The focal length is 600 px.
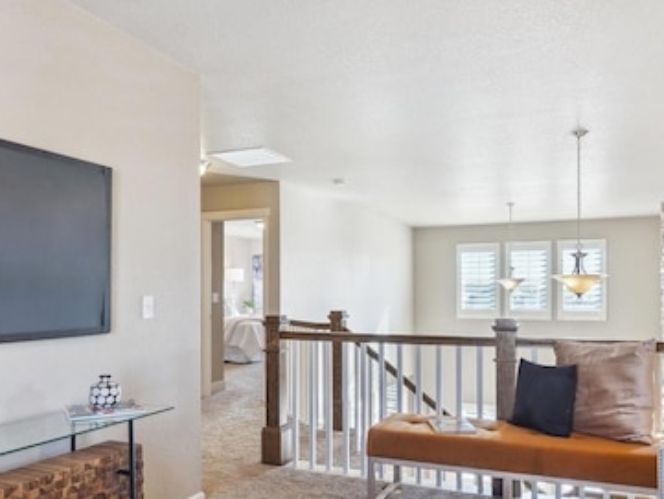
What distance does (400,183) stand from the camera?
6.76 meters

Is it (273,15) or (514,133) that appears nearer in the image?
(273,15)

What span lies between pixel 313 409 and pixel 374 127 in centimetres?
211

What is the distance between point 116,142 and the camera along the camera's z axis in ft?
9.56

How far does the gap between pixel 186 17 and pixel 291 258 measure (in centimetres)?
403

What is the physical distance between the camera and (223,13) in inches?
109

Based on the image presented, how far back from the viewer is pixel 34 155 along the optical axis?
2.46 metres

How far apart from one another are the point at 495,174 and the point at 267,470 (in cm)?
375

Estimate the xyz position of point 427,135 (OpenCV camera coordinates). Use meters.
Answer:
(0.74, -0.88, 4.74)

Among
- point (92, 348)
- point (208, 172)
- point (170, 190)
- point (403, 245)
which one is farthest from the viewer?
point (403, 245)

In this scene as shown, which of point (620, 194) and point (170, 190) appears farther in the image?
point (620, 194)

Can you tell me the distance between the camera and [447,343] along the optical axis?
12.5 feet

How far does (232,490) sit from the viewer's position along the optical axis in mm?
3736

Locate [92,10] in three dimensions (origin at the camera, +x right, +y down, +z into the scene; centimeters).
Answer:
(-107, -106, 274)

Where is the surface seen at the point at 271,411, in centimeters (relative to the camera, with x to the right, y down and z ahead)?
(-45, 120, 436)

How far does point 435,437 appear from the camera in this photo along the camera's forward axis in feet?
10.5

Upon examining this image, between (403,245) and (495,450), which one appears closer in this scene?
(495,450)

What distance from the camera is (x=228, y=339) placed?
1013 cm

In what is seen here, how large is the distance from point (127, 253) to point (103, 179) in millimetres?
380

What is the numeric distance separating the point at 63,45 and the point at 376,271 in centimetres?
692

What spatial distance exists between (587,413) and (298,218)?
169 inches

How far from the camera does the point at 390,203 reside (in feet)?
27.1

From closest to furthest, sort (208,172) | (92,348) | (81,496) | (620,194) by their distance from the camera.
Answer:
(81,496)
(92,348)
(208,172)
(620,194)
